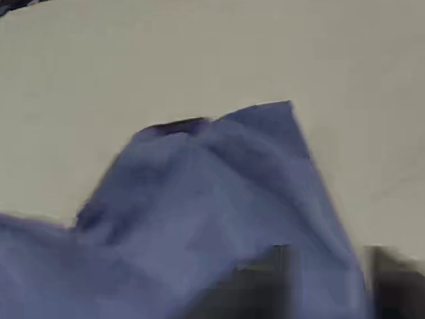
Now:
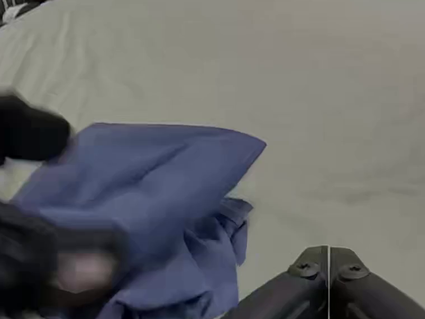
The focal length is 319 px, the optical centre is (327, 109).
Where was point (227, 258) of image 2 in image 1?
out of view
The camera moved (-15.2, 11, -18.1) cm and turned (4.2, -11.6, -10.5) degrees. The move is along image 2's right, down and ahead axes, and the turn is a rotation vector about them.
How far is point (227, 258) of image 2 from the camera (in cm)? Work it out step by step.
In image 1: out of view, so can't triangulate
Estimated depth ≈ 20.2 cm
